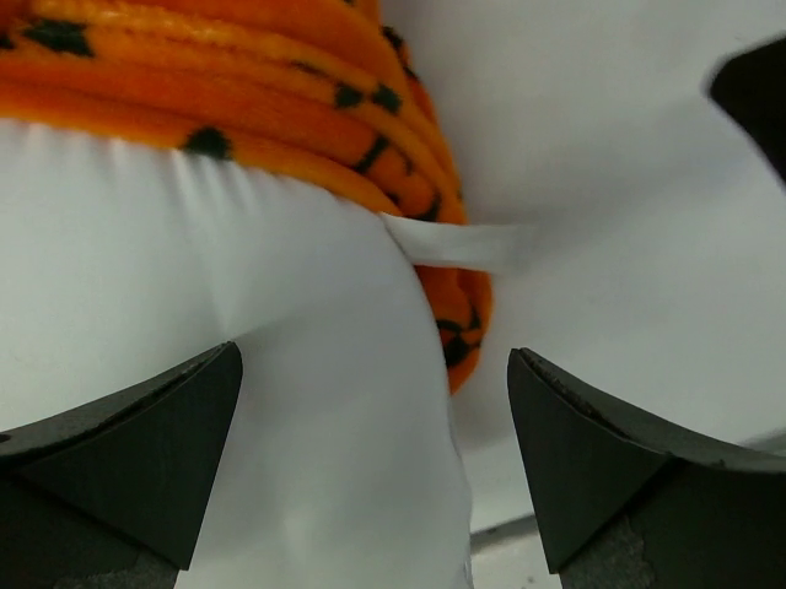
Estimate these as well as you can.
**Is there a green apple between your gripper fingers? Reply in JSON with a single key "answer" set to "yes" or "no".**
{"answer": "no"}

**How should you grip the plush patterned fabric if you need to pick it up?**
Pinch a fold and lift gently.

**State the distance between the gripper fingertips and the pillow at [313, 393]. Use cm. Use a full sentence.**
Distance from the claw tips to the pillow at [313, 393] is estimated at 3 cm.

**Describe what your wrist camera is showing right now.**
Two dark gripper fingers are over a smooth white, cushion-like item with a small white tab, beside a plush orange fabric with black markings on a pale surface.

